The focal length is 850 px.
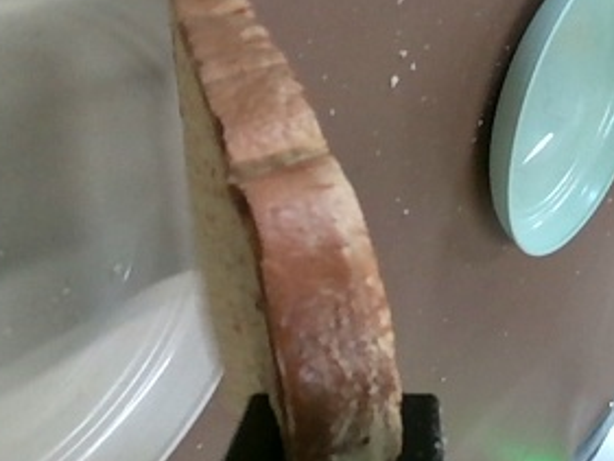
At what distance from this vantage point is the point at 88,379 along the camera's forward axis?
0.30 m

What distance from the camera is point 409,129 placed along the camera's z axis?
41.0 centimetres

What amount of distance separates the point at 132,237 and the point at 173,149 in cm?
3.1

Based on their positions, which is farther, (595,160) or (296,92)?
(595,160)

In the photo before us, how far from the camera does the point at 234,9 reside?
0.18m

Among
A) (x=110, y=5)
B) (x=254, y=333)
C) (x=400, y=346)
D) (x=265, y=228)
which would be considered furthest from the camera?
(x=400, y=346)

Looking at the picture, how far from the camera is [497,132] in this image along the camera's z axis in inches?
18.29

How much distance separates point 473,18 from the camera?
412 mm

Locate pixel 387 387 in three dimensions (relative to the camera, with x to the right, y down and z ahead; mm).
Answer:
(12, 23, 126)

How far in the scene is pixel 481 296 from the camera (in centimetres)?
55.8

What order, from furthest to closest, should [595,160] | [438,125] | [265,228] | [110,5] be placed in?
1. [595,160]
2. [438,125]
3. [110,5]
4. [265,228]

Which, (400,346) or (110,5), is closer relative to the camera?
(110,5)

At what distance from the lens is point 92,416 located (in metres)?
0.30

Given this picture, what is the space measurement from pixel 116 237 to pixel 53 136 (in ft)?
0.15

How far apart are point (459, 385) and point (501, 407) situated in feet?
0.35

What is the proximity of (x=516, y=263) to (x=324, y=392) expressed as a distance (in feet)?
1.59

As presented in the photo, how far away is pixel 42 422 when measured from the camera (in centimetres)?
28.9

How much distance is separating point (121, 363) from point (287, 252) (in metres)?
0.20

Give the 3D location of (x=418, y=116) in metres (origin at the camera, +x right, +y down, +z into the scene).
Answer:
(0.055, -0.056, 0.411)

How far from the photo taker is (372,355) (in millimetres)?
123

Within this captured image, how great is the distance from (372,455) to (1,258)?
159 mm

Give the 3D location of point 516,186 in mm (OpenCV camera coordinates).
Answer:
(128, -27, 510)

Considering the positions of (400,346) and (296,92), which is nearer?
(296,92)
